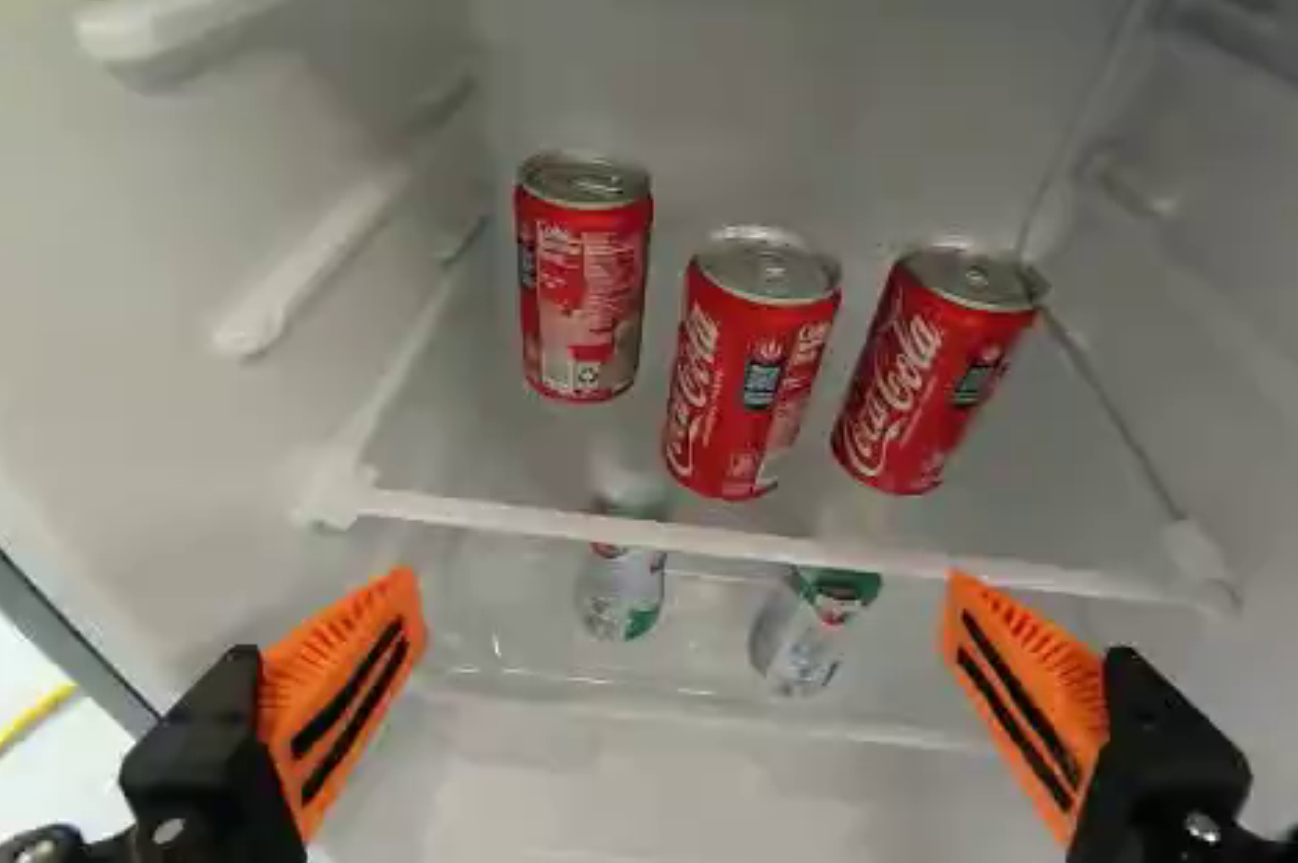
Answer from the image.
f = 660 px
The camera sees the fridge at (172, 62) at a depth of 171 millimeters.
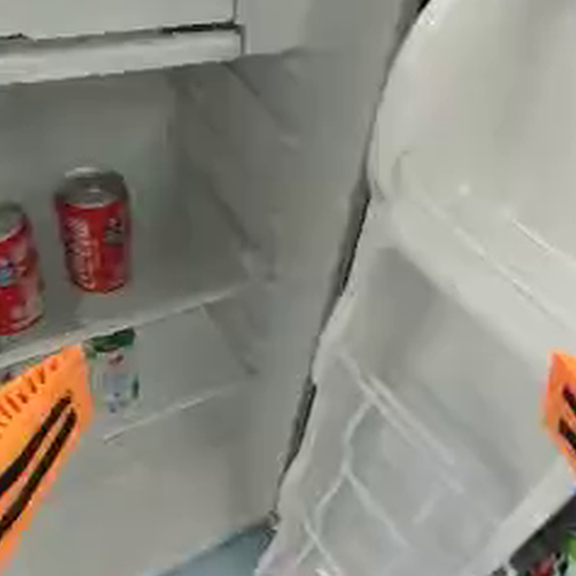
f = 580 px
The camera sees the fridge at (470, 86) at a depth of 282 millimeters.
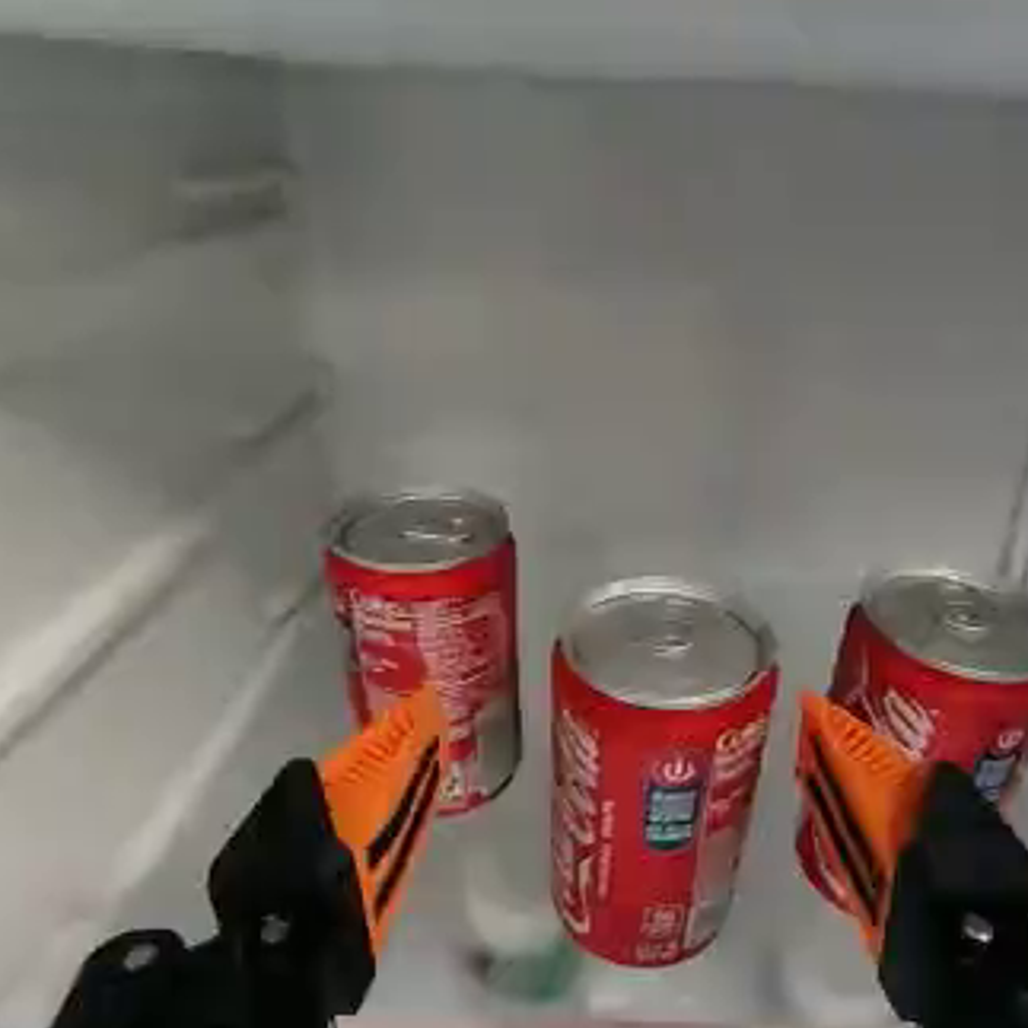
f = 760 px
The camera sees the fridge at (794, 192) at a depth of 337 millimeters.
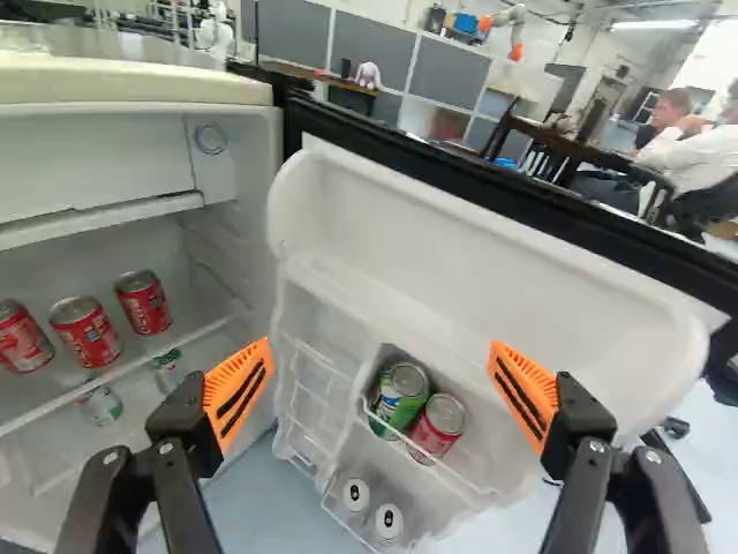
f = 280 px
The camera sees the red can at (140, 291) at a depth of 416 millimeters.
